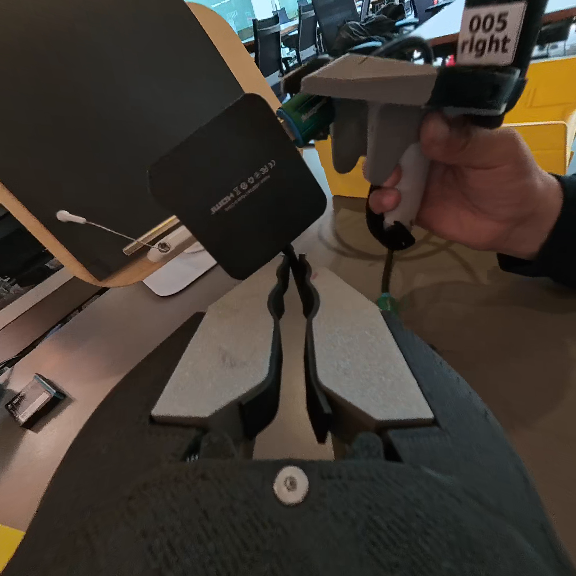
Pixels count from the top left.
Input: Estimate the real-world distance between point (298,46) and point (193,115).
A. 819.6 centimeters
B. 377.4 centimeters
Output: B.
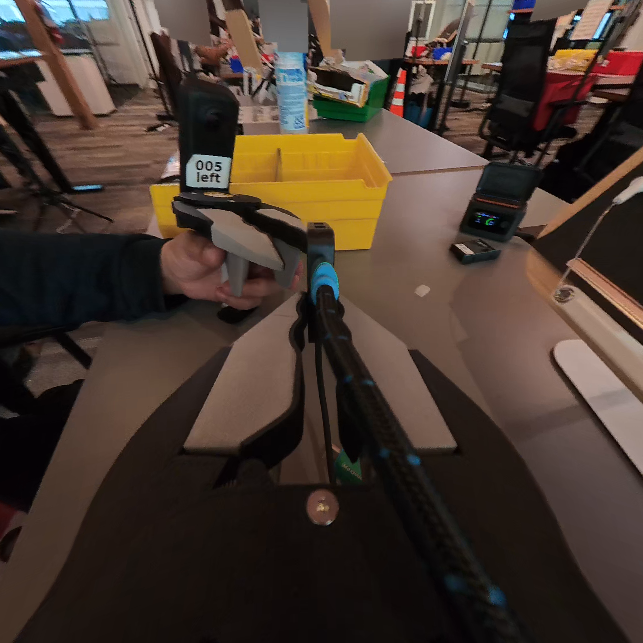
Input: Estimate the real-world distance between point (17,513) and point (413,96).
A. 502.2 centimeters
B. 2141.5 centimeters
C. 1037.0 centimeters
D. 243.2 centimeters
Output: A.
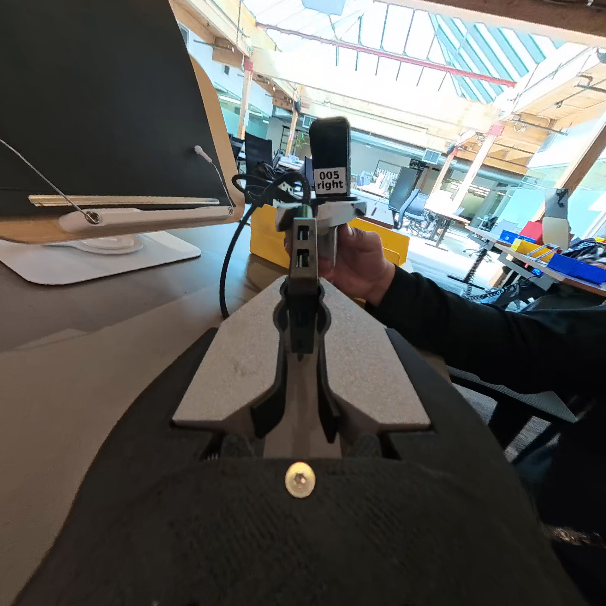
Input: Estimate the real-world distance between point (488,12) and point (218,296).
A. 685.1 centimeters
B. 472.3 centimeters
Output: B.
